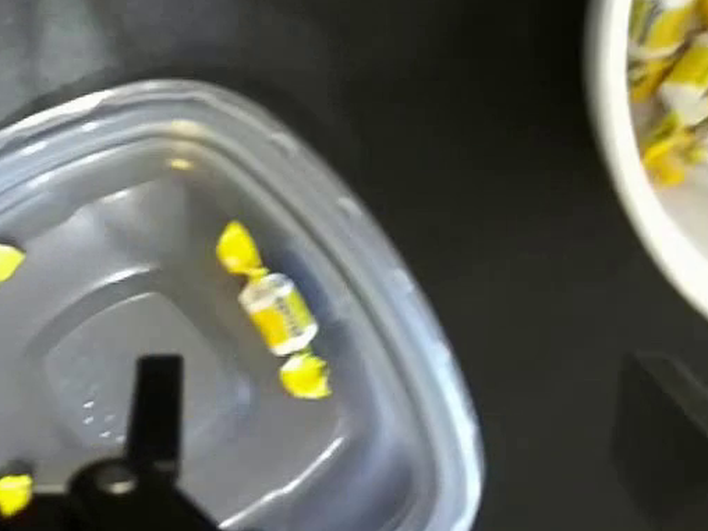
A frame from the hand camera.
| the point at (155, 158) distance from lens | 11.9 inches |
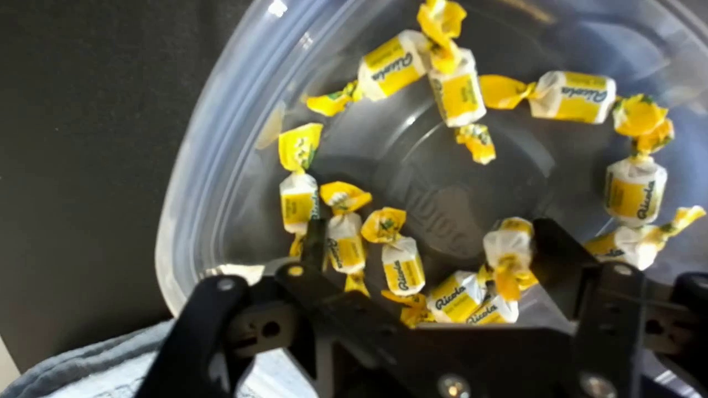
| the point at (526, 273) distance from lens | 6.0 inches |
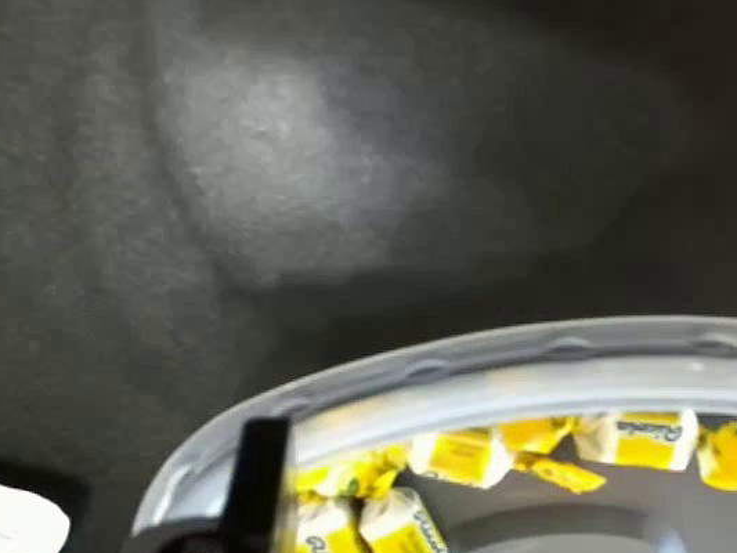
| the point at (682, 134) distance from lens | 8.3 inches |
